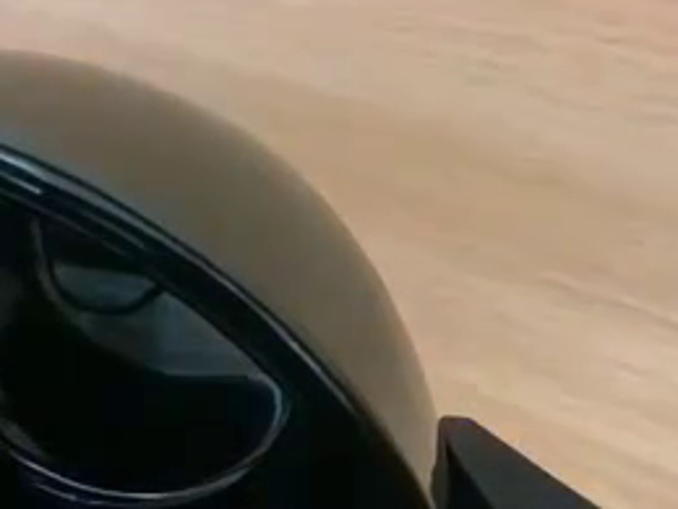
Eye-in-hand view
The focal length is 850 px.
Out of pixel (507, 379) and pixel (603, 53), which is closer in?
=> pixel (603, 53)
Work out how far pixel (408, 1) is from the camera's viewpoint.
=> 17.4 centimeters
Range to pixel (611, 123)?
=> 16.8 centimeters
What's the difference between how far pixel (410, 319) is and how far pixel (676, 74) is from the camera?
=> 3.4 centimeters
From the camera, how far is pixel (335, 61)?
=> 18.2 centimeters
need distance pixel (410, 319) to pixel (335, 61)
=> 6.0 centimeters
